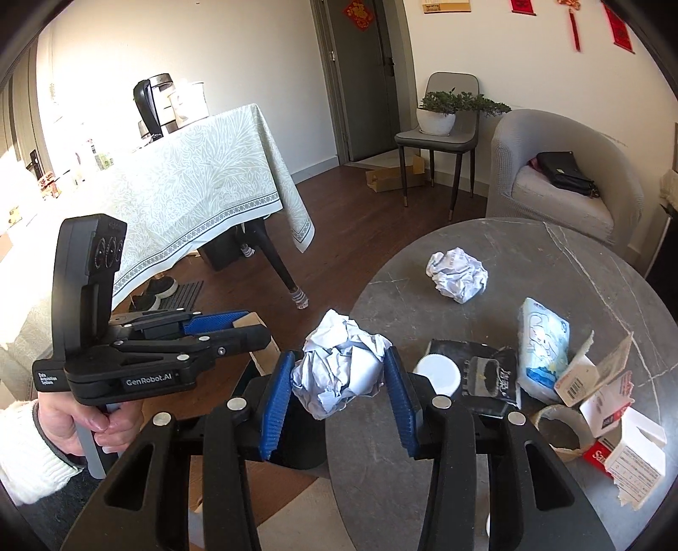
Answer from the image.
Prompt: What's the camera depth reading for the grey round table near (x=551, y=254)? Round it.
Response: Approx. 25 cm

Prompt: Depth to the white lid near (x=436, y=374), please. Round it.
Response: Approx. 15 cm

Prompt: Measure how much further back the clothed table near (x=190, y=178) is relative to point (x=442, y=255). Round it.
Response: Approx. 25 cm

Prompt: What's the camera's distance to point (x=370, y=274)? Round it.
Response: Approx. 107 cm

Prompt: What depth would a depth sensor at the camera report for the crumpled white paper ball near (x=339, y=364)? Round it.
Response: Approx. 11 cm

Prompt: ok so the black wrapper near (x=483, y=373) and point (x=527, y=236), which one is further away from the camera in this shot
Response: Point (x=527, y=236)

